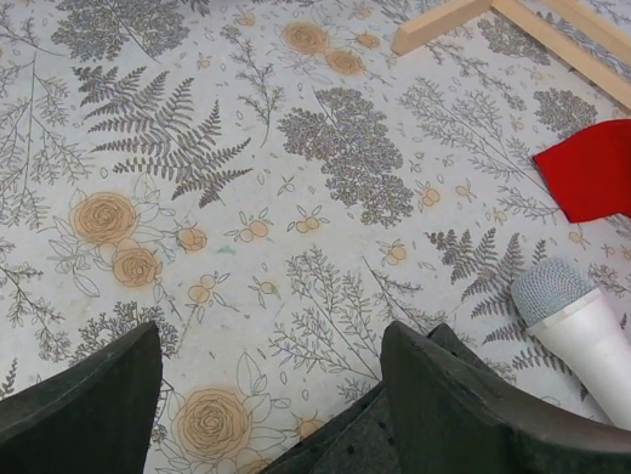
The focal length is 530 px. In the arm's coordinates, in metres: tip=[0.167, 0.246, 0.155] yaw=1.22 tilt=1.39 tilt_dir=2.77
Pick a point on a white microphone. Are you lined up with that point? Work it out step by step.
White microphone: pixel (562, 305)
Spot straight below the gripper: (239, 442)
Offset right in the image ≈ 0.179 m
Offset up in the image ≈ 0.071 m
Image right, in the arm's axes = (cos(yaw), sin(yaw)) = (cos(1.22), sin(1.22)) = (0.344, 0.939)
Image up, in the arm's axes = (-sin(yaw), cos(yaw)) = (-0.939, 0.344)
Move = offset right · image right + offset up · image up = 0.179 · (0.344, 0.939) + 0.071 · (-0.939, 0.344) = (-0.005, 0.193) m
Target = tip + move = (0.167, 0.246) + (-0.005, 0.193) = (0.162, 0.439) m
Distance to move = √((-0.005)² + 0.193²) = 0.193 m
Lined up (within 0.02 m)? 0.193 ≥ 0.02, so no
